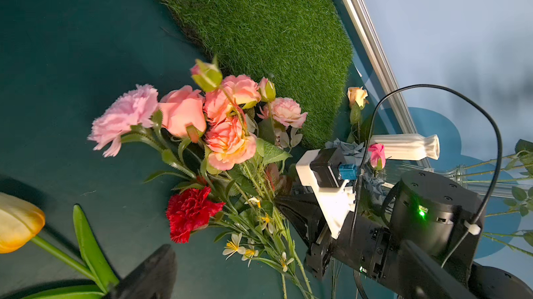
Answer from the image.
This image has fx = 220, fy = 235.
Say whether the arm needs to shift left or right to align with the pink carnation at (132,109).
left

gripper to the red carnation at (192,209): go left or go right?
Hmm, left.

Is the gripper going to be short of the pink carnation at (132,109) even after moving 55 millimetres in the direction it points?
yes

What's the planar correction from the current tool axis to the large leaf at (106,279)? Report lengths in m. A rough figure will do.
The in-plane displacement from the gripper axis to the large leaf at (106,279) amounts to 0.18 metres left and 0.14 metres down.

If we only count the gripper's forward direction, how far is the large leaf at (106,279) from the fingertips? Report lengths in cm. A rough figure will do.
It's 7 centimetres.

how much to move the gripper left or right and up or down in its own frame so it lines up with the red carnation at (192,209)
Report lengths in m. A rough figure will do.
It's 0.10 metres left and 0.10 metres down in the gripper's frame.

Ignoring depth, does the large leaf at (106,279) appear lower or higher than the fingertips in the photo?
The large leaf at (106,279) is lower in the photo.

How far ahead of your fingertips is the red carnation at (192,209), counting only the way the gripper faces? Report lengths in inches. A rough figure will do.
4 inches or so.

